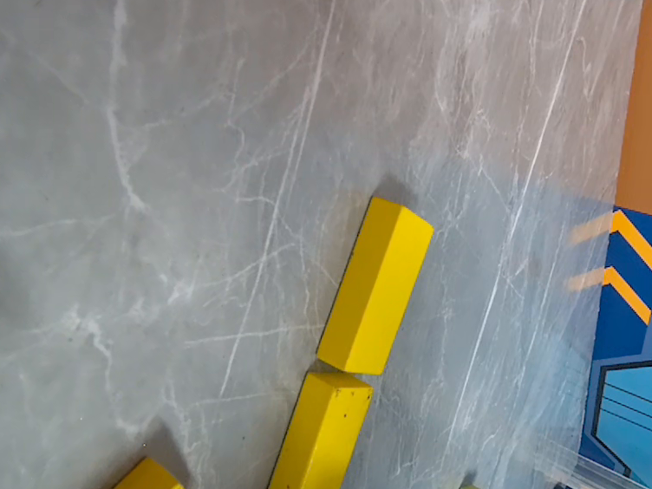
Based on the photo, the length of the yellow block @ column 388, row 255 is estimated at 6.0 cm.
The estimated depth of the yellow block @ column 388, row 255 from the camera is 21.1 cm.
